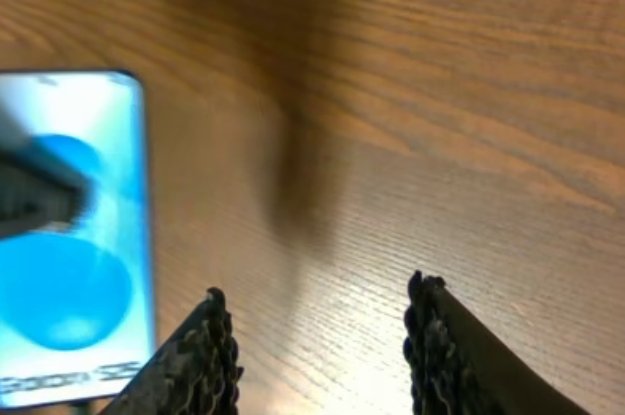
What is the projected distance from the fingertips to the phone along the approach direction, in inches? Answer: 4.3
teleop check: sideways distance from claw to the phone, in inches? Answer: 4.3 to the left
